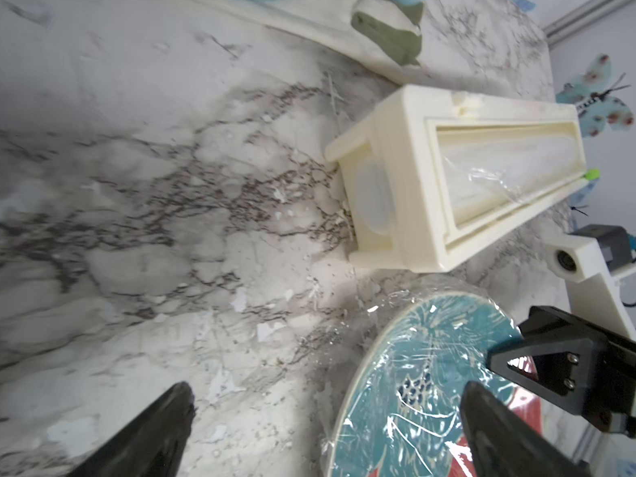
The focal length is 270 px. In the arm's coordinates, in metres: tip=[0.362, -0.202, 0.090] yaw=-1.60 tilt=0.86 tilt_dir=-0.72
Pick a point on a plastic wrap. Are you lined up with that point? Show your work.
Plastic wrap: pixel (395, 433)
Where the gripper would land if it went straight down: (244, 352)
Error right in the picture ~ 0.108 m
Error up in the picture ~ -0.064 m
Picture right, in the arm's axes = (cos(yaw), sin(yaw)) = (cos(-1.60), sin(-1.60)) = (-0.029, -1.000)
Picture up, in the arm's axes = (-sin(yaw), cos(yaw)) = (1.000, -0.029)
Move = error right * picture right + error up * picture up = 0.108 * (-0.029, -1.000) + (-0.064) * (1.000, -0.029) = (-0.067, -0.106) m
Goal = tip + move = (0.362, -0.202) + (-0.067, -0.106) = (0.295, -0.308) m
Length of the move = sqrt((-0.067)**2 + (-0.106)**2) = 0.125 m
Lined up (within 0.02 m)? 0.125 >= 0.02, so no
